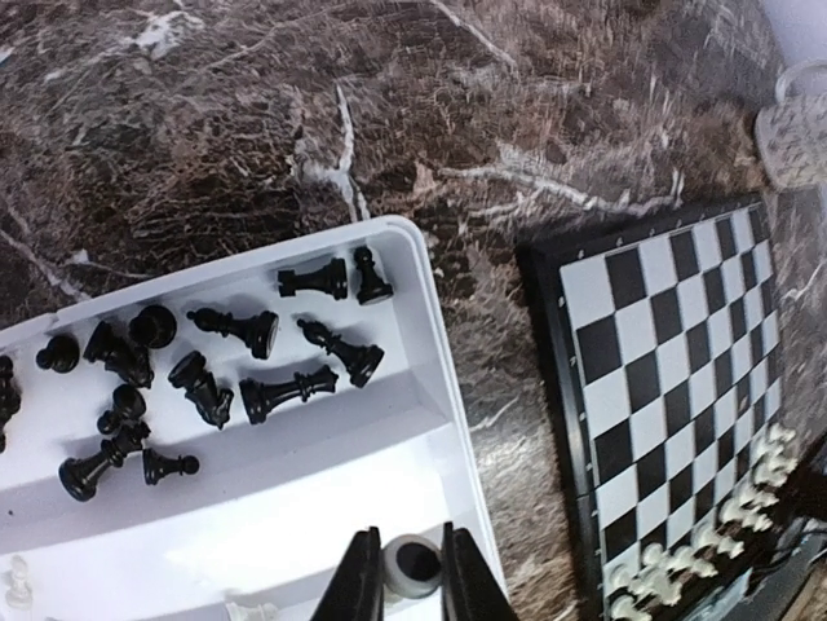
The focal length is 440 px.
remaining gripper advance to the white tray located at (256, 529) (cm):
6
end effector lateral offset to the white tray (cm):
7 left
